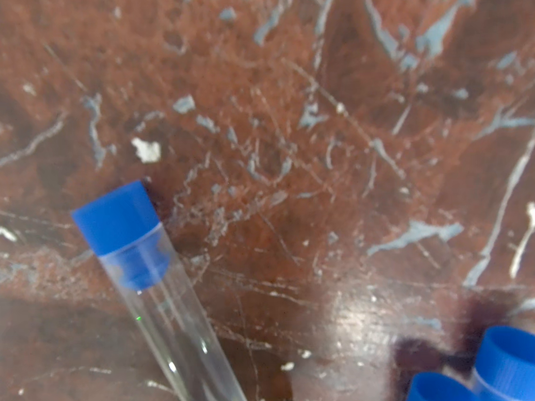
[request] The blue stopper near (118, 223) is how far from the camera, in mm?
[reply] 71 mm
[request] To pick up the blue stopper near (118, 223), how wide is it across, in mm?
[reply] 16 mm
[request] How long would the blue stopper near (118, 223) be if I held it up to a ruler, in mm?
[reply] 23 mm
